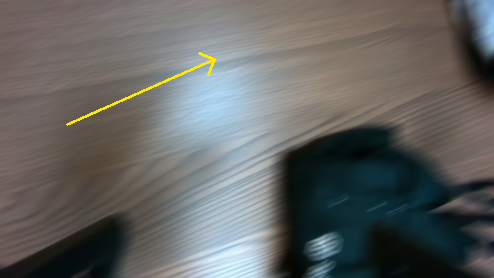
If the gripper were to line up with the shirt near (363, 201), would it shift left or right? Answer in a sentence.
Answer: Relative to my fingers, the shirt near (363, 201) is on my right.
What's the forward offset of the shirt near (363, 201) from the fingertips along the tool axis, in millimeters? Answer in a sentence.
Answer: Along where the gripper points, the separation between its tips and the shirt near (363, 201) is 128 mm.
